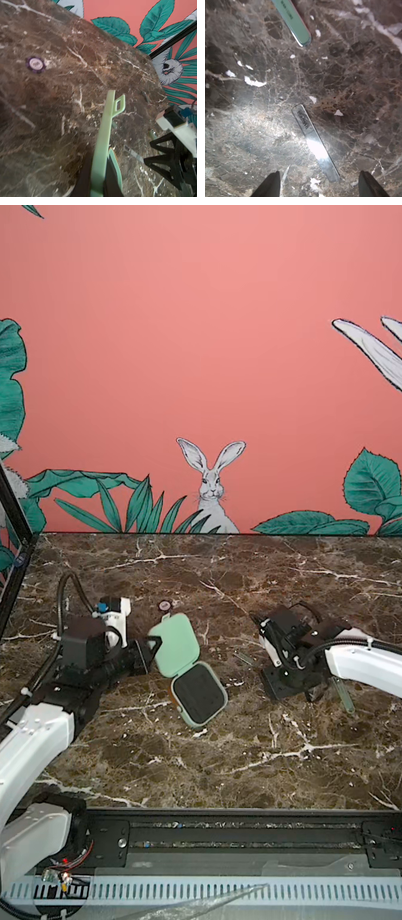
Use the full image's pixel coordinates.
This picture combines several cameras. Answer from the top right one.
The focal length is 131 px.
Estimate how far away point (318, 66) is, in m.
0.12
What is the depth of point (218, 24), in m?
0.12
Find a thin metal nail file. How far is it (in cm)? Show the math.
Location: (315, 142)
Opposite edges: (295, 106), (334, 181)
Apparent span = sqrt((334 - 295)**2 + (181 - 106)**2) = 85 px
Real span ~ 9.1 cm
Depth = focal length * real span / apparent span = 131 * 9.1 / 85 = 14.0 cm
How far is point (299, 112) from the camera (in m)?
0.13
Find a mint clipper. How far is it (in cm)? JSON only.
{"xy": [293, 18], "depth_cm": 10.6}
